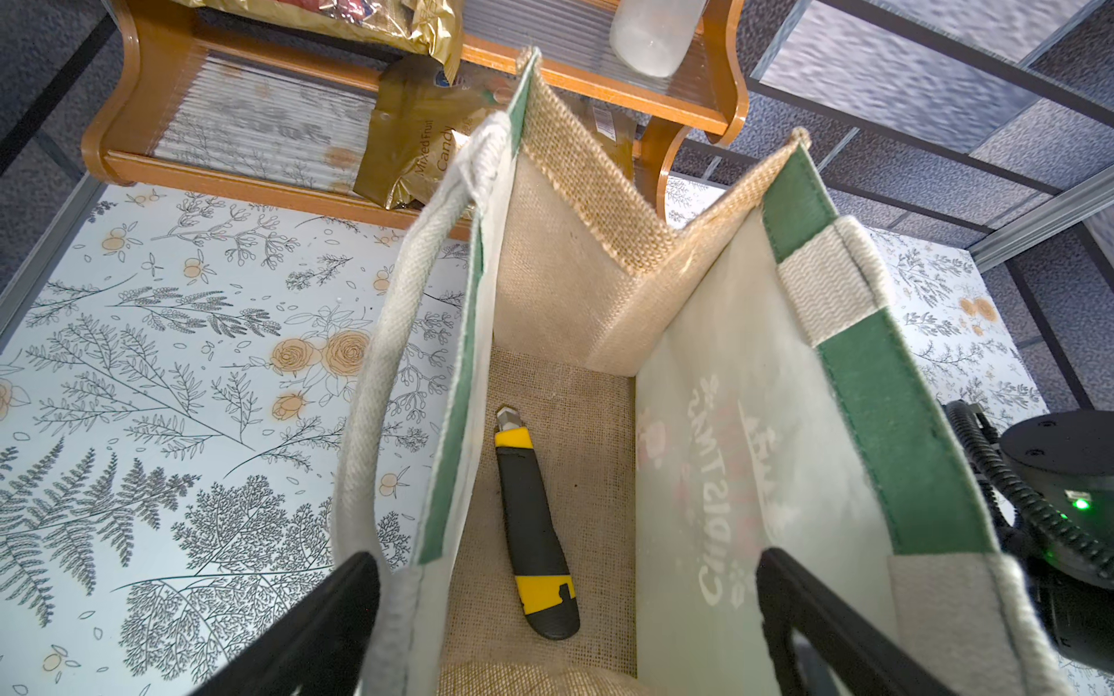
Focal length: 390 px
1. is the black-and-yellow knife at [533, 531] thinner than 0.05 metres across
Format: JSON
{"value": true}
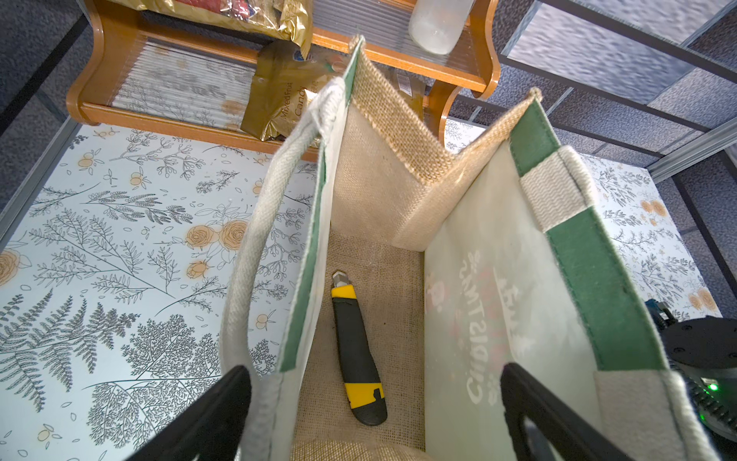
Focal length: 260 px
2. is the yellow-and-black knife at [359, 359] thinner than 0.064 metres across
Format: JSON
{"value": true}
